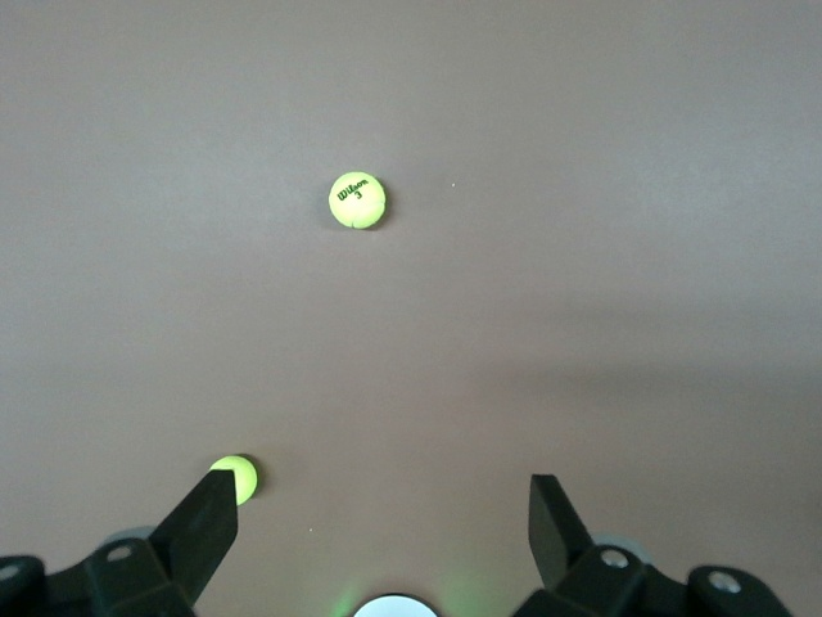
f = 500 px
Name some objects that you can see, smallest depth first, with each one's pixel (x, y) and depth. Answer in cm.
- yellow tennis ball: [357, 199], 59.9 cm
- white round object: [603, 539], 71.4 cm

